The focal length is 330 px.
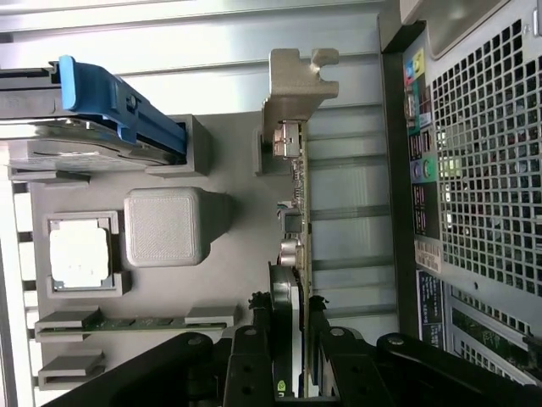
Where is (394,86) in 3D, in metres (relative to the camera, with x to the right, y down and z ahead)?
(0.091, -0.089, 0.242)

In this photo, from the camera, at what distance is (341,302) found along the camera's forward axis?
0.265 meters

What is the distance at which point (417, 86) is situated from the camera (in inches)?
8.73

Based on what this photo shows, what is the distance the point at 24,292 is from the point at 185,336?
24.6cm

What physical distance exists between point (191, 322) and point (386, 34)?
0.812 ft

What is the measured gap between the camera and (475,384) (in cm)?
8.0

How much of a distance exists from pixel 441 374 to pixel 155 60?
0.902 ft

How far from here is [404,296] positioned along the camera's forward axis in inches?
9.81

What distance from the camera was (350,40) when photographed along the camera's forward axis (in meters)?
0.257

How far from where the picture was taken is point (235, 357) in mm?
89

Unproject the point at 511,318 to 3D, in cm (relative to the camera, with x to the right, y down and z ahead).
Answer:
(11.1, 5.1, 15.2)

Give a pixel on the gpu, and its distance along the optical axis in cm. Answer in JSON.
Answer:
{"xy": [298, 220], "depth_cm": 14.8}

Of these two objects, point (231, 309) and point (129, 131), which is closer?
point (129, 131)

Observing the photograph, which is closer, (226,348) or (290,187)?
(226,348)

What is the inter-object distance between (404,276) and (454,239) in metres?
0.066

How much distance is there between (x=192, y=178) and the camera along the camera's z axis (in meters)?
0.257

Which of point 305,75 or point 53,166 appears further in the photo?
point 53,166

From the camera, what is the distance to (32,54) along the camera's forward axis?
26.6cm
